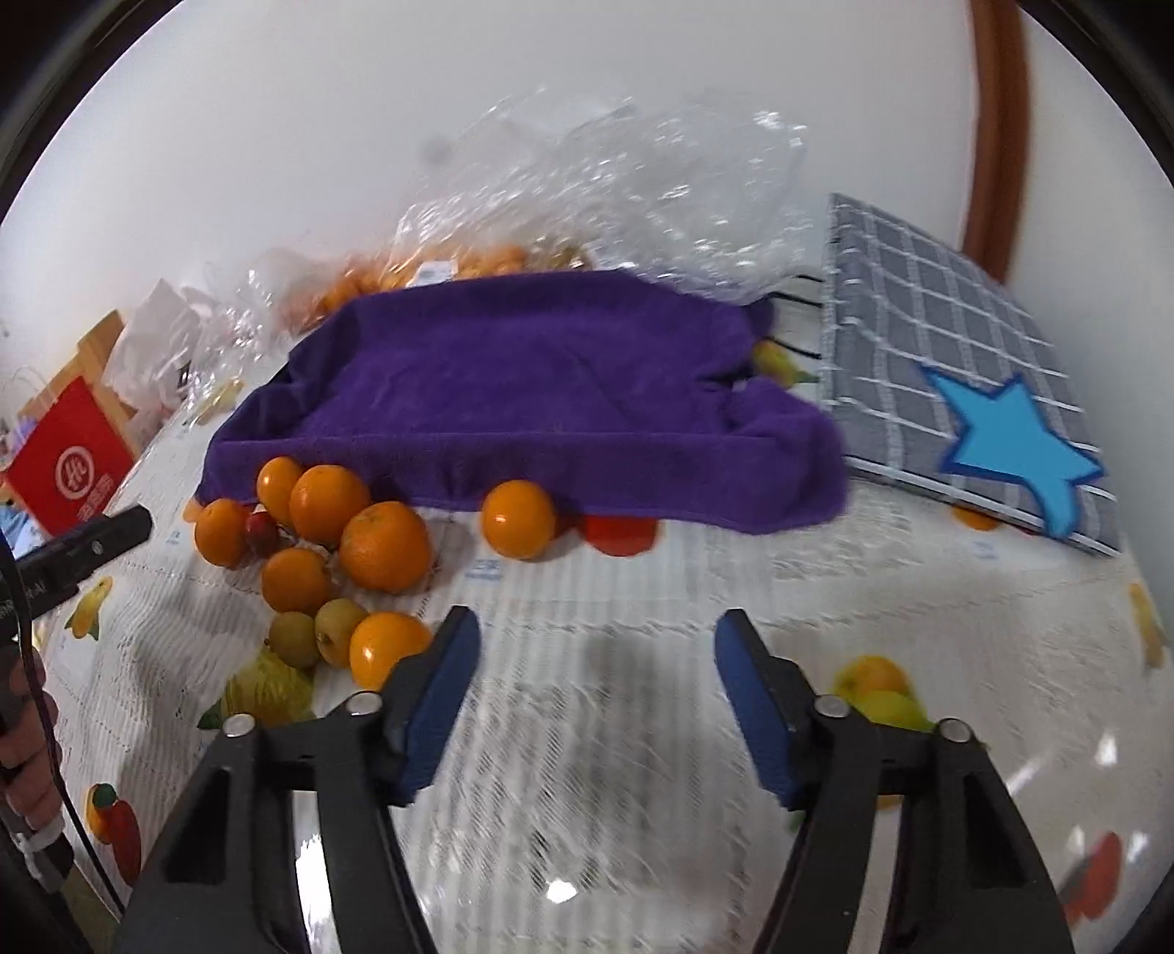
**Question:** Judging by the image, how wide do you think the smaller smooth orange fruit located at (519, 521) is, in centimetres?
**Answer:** I'd put it at 3.2 centimetres.

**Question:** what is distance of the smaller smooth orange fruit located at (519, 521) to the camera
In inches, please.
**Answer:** Close to 7.1 inches.

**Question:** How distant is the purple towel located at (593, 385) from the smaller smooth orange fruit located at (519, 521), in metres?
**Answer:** Somewhere around 0.110 metres.

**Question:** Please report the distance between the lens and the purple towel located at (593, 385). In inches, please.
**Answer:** Looks like 10.1 inches.

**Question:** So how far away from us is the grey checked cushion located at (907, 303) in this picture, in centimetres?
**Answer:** It's 26.7 centimetres away.

